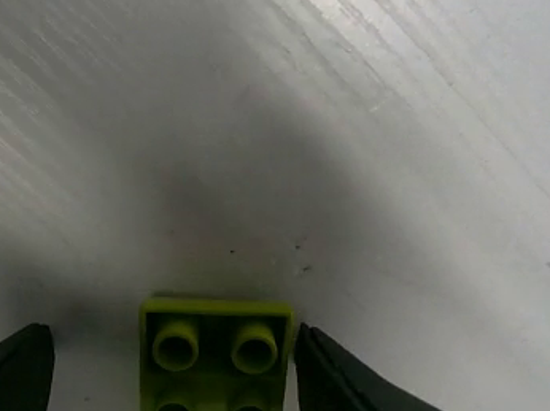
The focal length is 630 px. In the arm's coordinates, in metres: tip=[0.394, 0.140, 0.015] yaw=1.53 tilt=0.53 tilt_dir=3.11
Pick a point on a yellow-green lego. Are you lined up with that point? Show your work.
Yellow-green lego: at (215, 356)
Where the gripper would land: (172, 340)
Offset right in the image ≈ 0.010 m
Offset up in the image ≈ 0.001 m
Image right, in the arm's axes = (cos(yaw), sin(yaw)) = (cos(1.53), sin(1.53)) = (0.041, 0.999)
Image up, in the arm's axes = (-sin(yaw), cos(yaw)) = (-0.999, 0.041)
Move = offset right * image right + offset up * image up = 0.010 * (0.041, 0.999) + 0.001 * (-0.999, 0.041) = (-0.001, 0.010) m
New position = tip + move = (0.394, 0.140) + (-0.001, 0.010) = (0.393, 0.150) m
Length of the move = sqrt((-0.001)^2 + 0.010^2) = 0.010 m
Lined up (within 0.02 m)? 0.010 < 0.02, so yes
